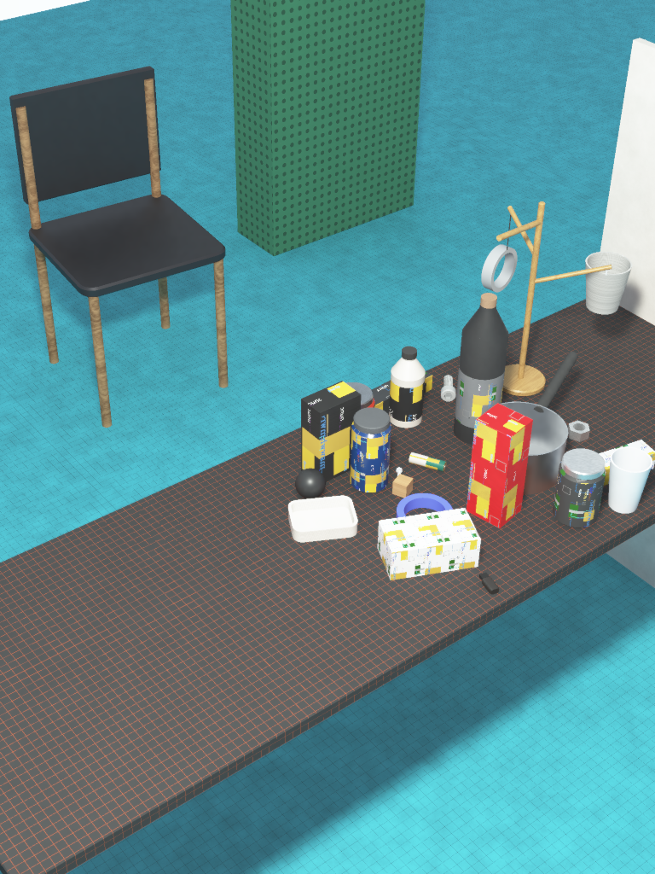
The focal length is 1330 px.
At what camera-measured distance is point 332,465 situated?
98.28 inches

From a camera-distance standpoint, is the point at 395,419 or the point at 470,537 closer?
the point at 470,537

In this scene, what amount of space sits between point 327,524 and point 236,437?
138.9cm

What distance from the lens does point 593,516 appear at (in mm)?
2403

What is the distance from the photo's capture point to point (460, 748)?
113.59 inches

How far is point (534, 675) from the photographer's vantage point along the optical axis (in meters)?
3.059

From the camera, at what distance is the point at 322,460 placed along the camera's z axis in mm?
2471

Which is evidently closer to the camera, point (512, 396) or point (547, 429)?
point (547, 429)

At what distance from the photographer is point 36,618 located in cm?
221.3

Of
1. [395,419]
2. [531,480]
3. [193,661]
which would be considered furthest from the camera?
[395,419]

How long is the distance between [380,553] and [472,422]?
1.251ft

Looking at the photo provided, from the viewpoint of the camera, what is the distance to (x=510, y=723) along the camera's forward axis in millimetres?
2944

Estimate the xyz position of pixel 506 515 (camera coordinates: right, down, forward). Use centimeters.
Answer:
(32.4, 14.1, 240.6)

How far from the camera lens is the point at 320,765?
9.334 feet

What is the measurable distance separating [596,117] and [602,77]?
447mm

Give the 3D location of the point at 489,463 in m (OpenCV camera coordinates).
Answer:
(0.286, 0.046, 2.349)

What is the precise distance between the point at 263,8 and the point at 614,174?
5.363ft
